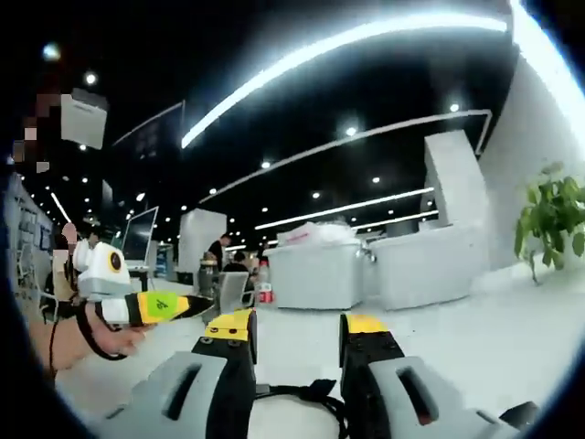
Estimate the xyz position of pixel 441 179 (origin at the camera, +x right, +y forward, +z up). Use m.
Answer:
(1.989, 2.202, 0.574)

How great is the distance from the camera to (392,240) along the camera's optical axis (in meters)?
0.565

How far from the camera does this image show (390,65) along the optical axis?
1616 mm

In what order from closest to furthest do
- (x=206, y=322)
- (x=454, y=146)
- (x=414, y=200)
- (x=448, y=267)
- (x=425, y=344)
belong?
1. (x=425, y=344)
2. (x=448, y=267)
3. (x=206, y=322)
4. (x=454, y=146)
5. (x=414, y=200)

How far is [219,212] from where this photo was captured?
5.713 m

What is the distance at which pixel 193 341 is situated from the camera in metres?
0.356

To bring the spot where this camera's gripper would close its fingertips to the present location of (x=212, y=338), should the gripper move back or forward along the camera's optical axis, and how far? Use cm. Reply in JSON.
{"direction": "back", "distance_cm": 6.1}

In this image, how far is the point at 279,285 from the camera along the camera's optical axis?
2.752ft

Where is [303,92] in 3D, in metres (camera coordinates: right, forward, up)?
(0.016, 2.191, 1.701)

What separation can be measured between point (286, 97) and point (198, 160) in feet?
7.363

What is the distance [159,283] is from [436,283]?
268.7 centimetres

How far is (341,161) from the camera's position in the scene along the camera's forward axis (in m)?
3.769

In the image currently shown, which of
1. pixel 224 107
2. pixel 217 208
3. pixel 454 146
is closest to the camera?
pixel 224 107

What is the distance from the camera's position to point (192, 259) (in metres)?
4.596

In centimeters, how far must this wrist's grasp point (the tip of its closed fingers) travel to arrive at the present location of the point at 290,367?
25.2

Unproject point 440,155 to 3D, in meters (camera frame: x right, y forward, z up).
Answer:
(2.062, 2.250, 0.973)

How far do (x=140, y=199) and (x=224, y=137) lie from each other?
3137 mm

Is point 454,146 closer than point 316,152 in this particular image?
Yes

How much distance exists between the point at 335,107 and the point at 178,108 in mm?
2382

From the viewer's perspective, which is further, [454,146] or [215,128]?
[215,128]

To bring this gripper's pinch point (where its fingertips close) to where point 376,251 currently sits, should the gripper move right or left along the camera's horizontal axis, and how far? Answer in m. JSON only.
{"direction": "right", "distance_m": 0.233}

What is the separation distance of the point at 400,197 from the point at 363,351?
5.469m

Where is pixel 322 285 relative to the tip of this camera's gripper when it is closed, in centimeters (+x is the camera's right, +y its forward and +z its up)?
(6.6, 60.7, -20.6)

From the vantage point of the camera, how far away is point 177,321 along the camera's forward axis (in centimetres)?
50.6

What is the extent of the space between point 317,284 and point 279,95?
246.9cm

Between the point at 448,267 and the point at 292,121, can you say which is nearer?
the point at 448,267

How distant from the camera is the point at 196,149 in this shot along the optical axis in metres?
3.060
